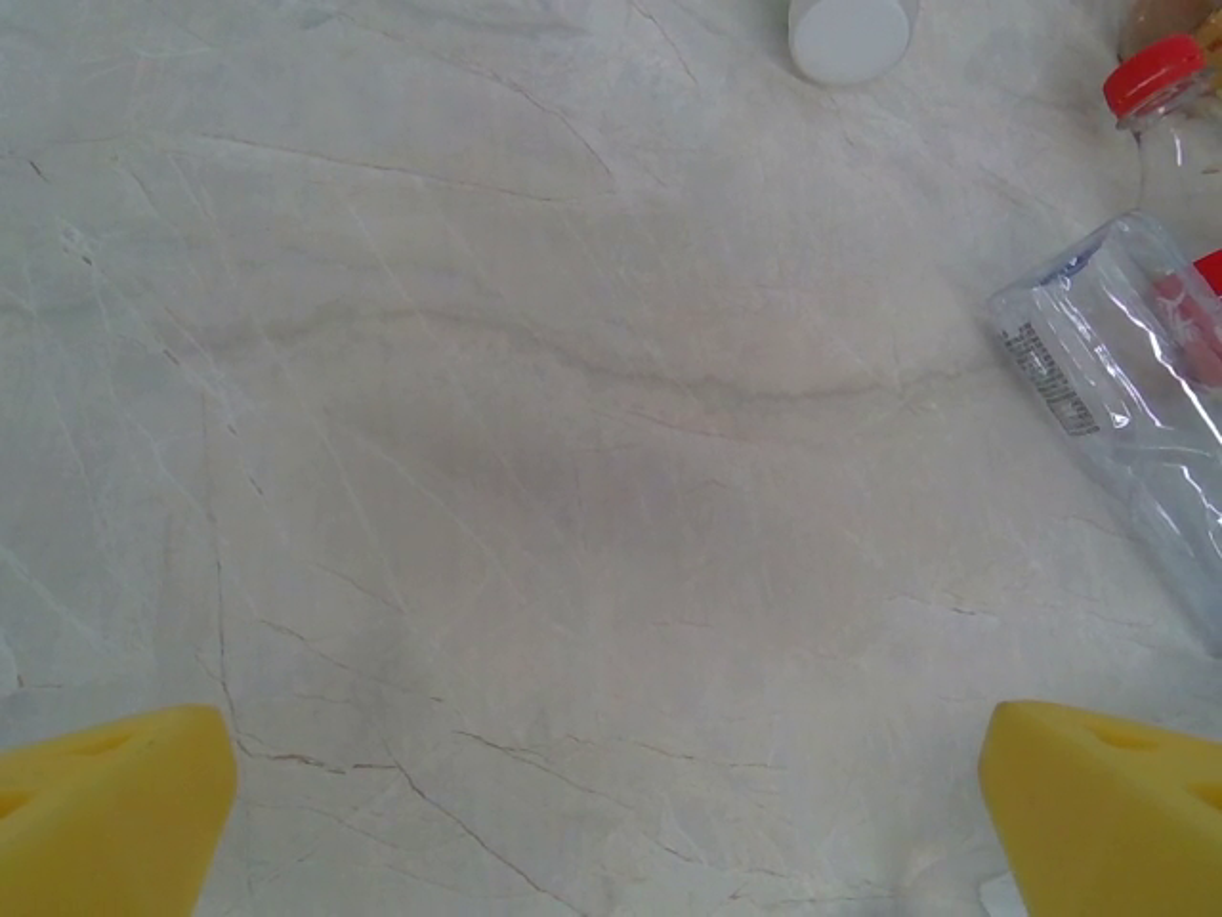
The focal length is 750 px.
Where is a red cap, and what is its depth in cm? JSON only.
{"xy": [1173, 58], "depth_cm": 27.2}
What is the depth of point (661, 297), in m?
0.231
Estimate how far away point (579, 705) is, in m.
0.191
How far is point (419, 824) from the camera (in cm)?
17.4
